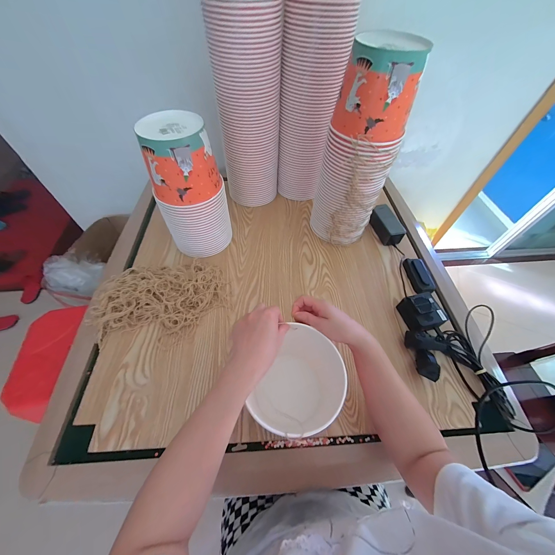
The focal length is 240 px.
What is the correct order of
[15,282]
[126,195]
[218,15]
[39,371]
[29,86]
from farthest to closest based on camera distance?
[15,282] > [126,195] > [29,86] > [39,371] > [218,15]

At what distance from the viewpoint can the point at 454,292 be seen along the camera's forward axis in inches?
24.84

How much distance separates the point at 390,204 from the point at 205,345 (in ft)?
2.444

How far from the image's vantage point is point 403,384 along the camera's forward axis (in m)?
0.377

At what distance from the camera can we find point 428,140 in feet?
3.059

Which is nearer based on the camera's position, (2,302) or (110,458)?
(110,458)

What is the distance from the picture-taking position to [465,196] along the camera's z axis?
1212 mm

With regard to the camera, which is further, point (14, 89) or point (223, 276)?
point (14, 89)

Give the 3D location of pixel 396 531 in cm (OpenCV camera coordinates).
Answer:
(13.6, 28.9, 26.8)

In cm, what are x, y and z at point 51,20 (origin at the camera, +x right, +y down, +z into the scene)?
(-72.4, -82.4, 75.6)

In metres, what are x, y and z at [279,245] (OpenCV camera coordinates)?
(0.007, -0.094, 0.696)

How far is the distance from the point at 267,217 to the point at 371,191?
0.328 m

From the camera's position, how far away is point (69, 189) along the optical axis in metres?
0.994

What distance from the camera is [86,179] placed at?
1027mm

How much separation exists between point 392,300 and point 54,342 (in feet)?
3.407

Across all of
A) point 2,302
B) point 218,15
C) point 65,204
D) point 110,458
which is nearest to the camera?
point 110,458

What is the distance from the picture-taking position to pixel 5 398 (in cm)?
64.1

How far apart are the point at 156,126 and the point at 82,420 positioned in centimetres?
57.2

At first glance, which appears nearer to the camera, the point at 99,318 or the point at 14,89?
the point at 99,318

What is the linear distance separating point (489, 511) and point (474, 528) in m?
0.023

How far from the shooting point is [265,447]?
0.433 m

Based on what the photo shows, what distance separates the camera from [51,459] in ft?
1.331

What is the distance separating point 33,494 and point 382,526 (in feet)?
1.790
